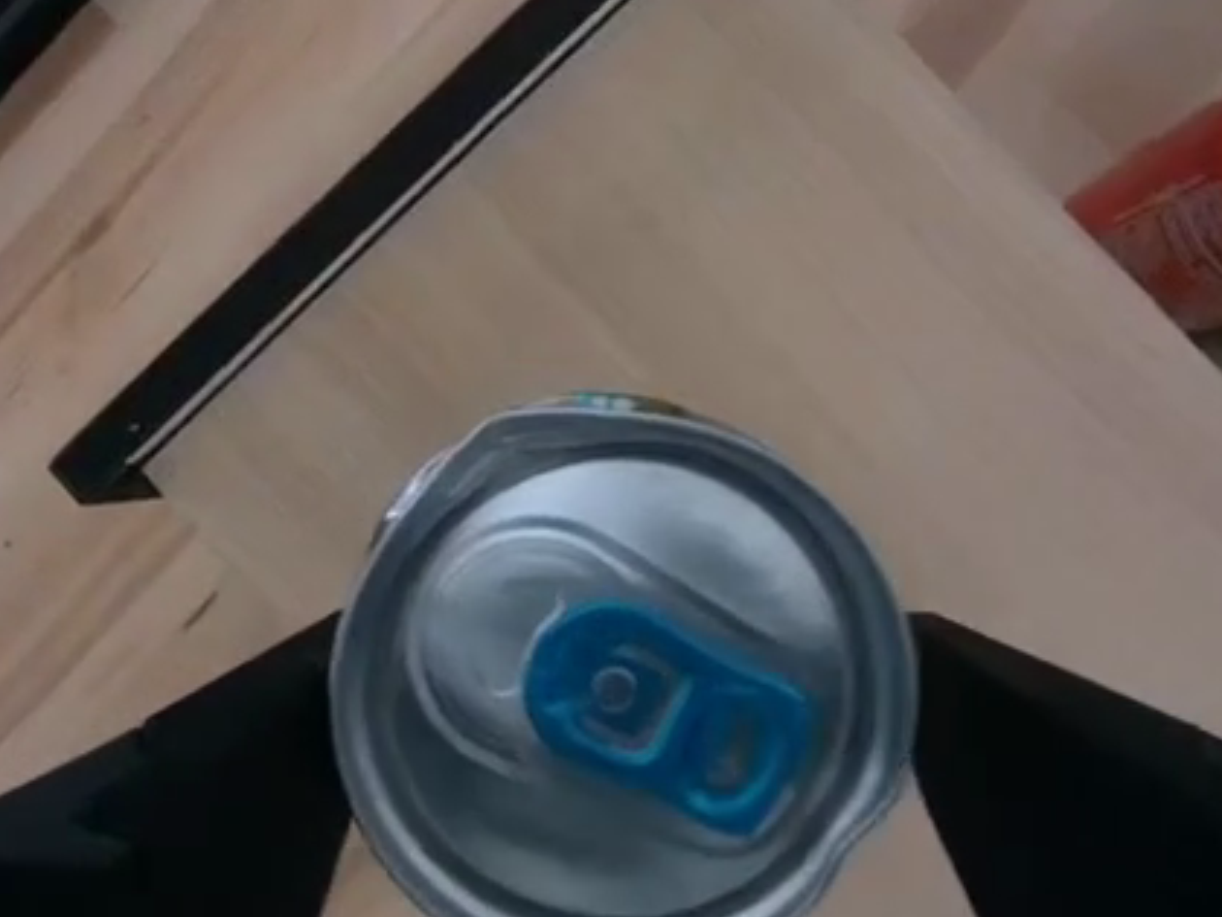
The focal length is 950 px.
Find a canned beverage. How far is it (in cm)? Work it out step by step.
Position in the image: (624, 694)
Edges: (385, 520), (839, 865)
Apparent size = sqrt((839 - 385)**2 + (865 - 520)**2) = 570 px
Physical size ~ 5.6 cm
Distance from the camera = focal length * physical size / apparent size = 950 * 5.6 / 570 = 9.3 cm
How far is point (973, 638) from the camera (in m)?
0.10
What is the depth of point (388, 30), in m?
0.35
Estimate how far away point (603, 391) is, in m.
0.21
